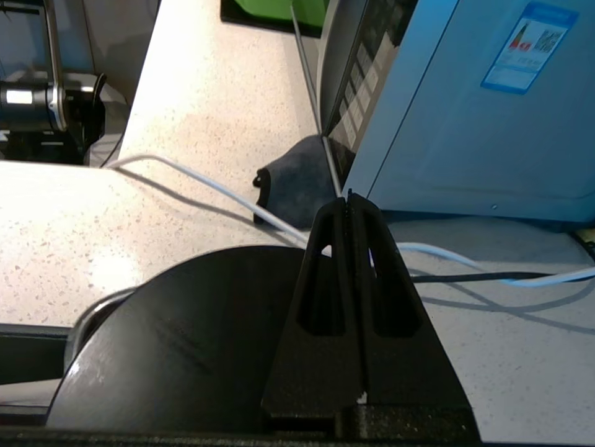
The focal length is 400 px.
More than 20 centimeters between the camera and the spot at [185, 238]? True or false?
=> true
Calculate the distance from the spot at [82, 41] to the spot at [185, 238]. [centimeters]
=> 135.8 centimeters
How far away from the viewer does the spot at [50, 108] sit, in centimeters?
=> 103.9 centimeters
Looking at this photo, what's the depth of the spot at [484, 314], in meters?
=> 0.390 meters
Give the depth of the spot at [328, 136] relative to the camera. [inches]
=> 18.1 inches
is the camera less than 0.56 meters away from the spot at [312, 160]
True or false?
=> true
